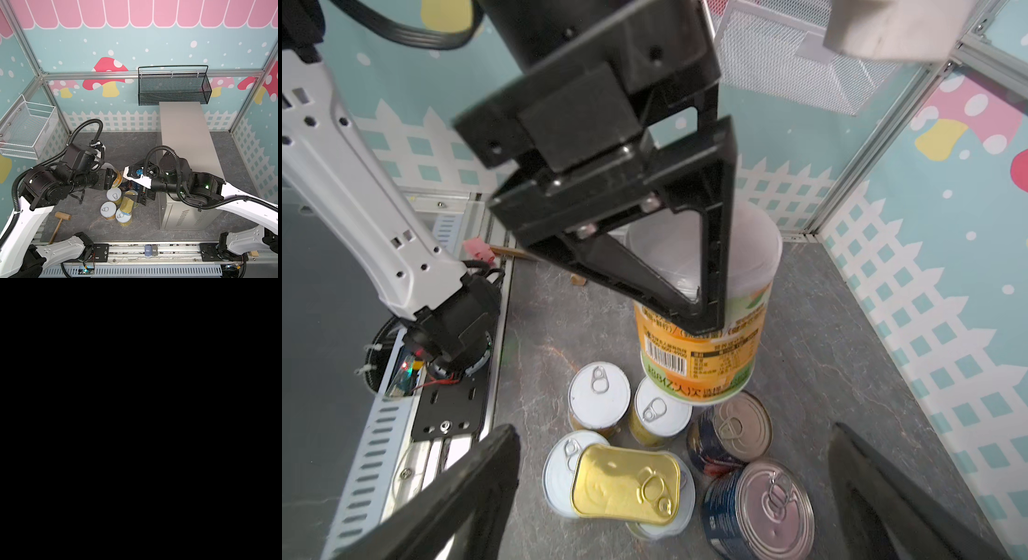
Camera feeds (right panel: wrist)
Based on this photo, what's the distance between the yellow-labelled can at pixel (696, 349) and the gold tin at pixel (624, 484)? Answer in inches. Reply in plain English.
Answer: The real-world distance between the yellow-labelled can at pixel (696, 349) and the gold tin at pixel (624, 484) is approximately 8.7 inches.
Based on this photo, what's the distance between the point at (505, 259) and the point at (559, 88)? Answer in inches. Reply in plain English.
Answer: The real-world distance between the point at (505, 259) and the point at (559, 88) is approximately 20.8 inches.
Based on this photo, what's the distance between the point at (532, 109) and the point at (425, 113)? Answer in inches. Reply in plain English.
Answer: The real-world distance between the point at (532, 109) and the point at (425, 113) is approximately 22.6 inches.
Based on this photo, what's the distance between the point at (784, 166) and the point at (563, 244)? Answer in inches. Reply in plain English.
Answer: The real-world distance between the point at (784, 166) and the point at (563, 244) is approximately 27.6 inches.
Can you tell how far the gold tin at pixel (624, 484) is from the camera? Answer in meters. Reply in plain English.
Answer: The distance from the camera to the gold tin at pixel (624, 484) is 0.304 meters.
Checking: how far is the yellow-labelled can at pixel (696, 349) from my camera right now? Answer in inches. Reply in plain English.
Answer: The estimated depth of the yellow-labelled can at pixel (696, 349) from the camera is 5.9 inches.
